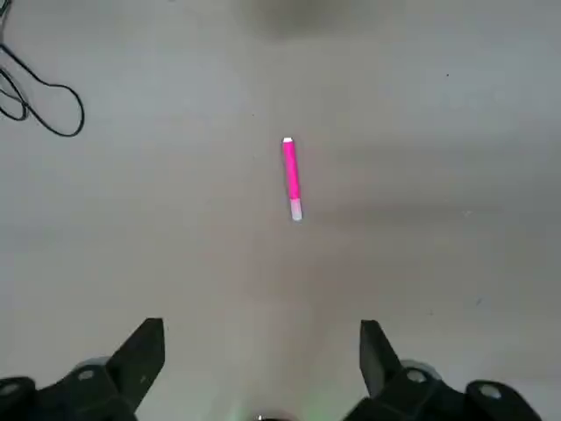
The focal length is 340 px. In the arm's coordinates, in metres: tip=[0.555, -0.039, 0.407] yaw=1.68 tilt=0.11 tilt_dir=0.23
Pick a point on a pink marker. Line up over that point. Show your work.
Pink marker: pixel (289, 149)
Spot straight below the gripper: (277, 186)
Gap right in the image ~ 0.020 m
Gap up in the image ~ 0.060 m
Image right, in the arm's axes = (cos(yaw), sin(yaw)) = (cos(1.68), sin(1.68)) = (-0.109, 0.994)
Image up, in the arm's axes = (-sin(yaw), cos(yaw)) = (-0.994, -0.109)
Move = gap right * image right + gap up * image up = 0.020 * (-0.109, 0.994) + 0.060 * (-0.994, -0.109) = (-0.062, 0.013) m
Target = tip + move = (0.555, -0.039) + (-0.062, 0.013) = (0.493, -0.026) m
Distance to move = sqrt((-0.062)**2 + 0.013**2) = 0.063 m
Lined up already (within 0.02 m)? 0.063 >= 0.02, so no
